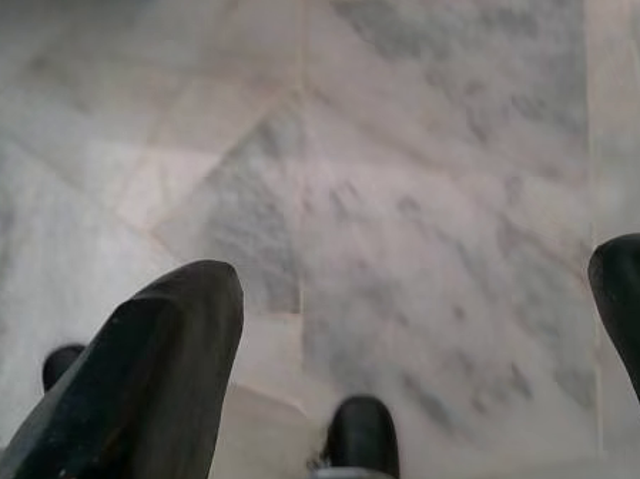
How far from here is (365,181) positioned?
647 mm

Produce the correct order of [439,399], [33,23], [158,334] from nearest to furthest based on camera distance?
[158,334], [439,399], [33,23]

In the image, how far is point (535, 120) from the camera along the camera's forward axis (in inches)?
25.17

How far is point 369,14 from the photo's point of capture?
2.176ft

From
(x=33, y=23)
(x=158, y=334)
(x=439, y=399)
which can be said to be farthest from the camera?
(x=33, y=23)

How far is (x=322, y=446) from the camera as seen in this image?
0.626 metres

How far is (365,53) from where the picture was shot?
2.165ft

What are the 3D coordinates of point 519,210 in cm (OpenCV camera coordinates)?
(22.3, -3.2, 63.2)

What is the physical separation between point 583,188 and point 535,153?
67mm

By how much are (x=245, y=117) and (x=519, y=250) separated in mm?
346

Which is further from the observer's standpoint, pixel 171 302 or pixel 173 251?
pixel 173 251

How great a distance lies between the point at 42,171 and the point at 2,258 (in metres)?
0.112

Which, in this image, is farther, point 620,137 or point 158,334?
point 620,137

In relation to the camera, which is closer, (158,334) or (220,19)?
(158,334)

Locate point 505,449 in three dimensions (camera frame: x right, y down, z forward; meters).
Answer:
(0.201, 0.229, 0.610)

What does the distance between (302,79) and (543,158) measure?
29.0 centimetres

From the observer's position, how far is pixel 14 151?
68.5cm

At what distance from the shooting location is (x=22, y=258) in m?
0.667

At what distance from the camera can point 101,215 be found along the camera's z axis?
666 mm

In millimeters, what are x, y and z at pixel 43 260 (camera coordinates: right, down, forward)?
(-323, 25, 666)

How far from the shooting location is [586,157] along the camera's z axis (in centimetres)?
63.2

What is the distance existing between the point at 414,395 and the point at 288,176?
283mm

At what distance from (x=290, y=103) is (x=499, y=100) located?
0.240 metres
